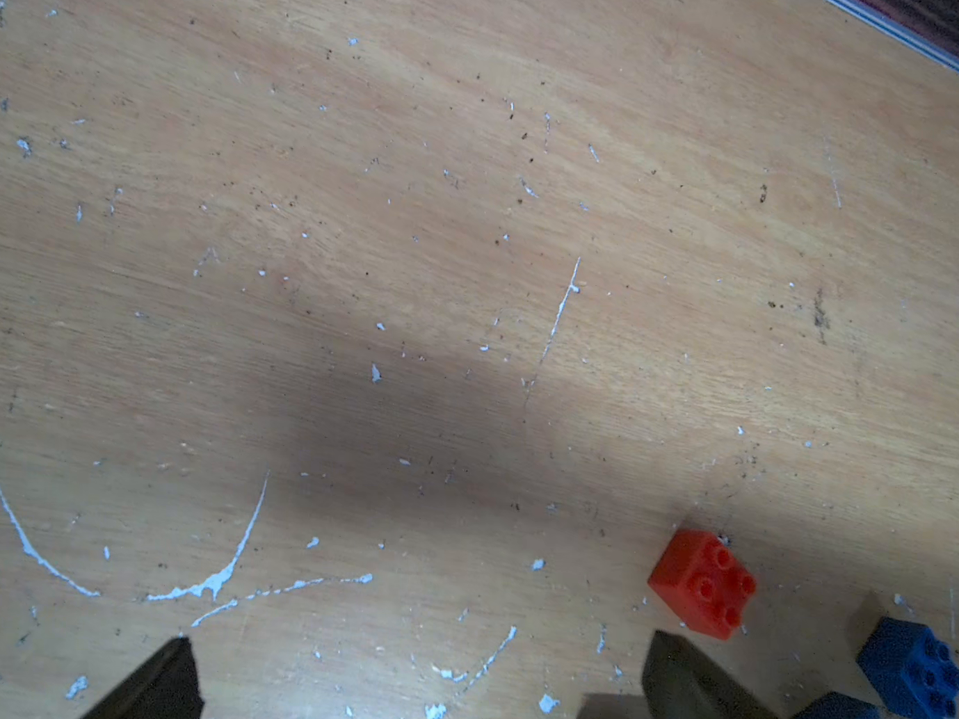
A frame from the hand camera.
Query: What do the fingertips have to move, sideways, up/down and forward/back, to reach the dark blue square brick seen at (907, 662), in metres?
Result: right 0.240 m, then down 0.123 m, then forward 0.084 m
